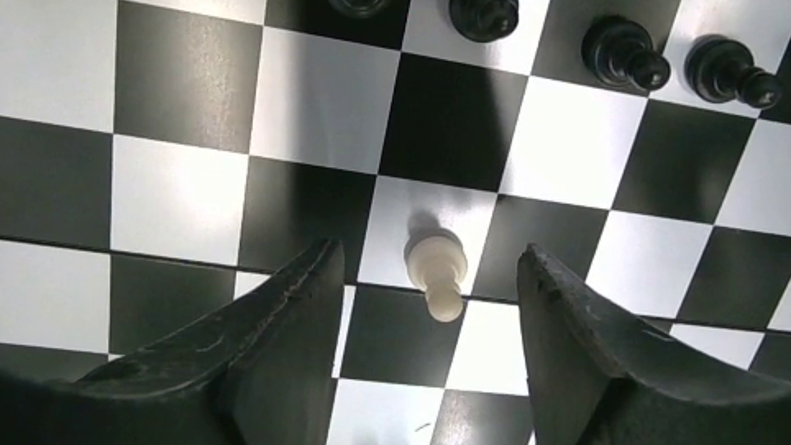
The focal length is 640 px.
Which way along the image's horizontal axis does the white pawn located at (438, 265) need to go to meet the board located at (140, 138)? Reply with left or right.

left

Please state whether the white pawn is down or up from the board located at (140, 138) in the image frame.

down

